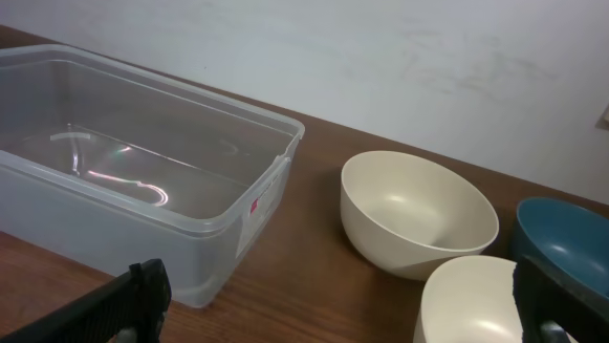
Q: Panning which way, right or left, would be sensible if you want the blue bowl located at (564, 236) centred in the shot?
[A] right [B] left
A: A
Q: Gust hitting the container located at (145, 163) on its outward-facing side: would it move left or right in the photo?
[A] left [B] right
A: B
